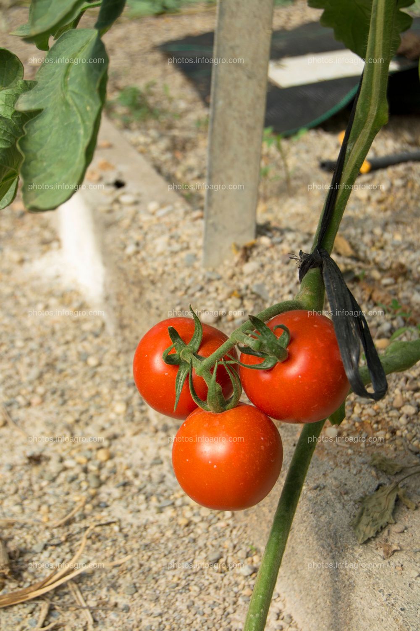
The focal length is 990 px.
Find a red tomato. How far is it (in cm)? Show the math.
Location: (300, 372)
Opposite edges: (278, 419), (324, 315)
Apparent size = sqrt((324 - 278)**2 + (419 - 315)**2) = 114 px
True size ~ 7.0 cm
Depth = focal length * true size / apparent size = 990 * 7.0 / 114 = 60.8 cm
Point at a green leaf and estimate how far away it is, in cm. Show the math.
Location: (63, 118)
Opposite edges: (40, 209), (84, 29)
Apparent size = sqrt((84 - 40)**2 + (209 - 29)**2) = 185 px
True size ~ 10.6 cm
Depth = focal length * true size / apparent size = 990 * 10.6 / 185 = 56.7 cm
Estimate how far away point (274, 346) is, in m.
0.60
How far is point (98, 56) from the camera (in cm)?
56.3
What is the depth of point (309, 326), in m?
0.62
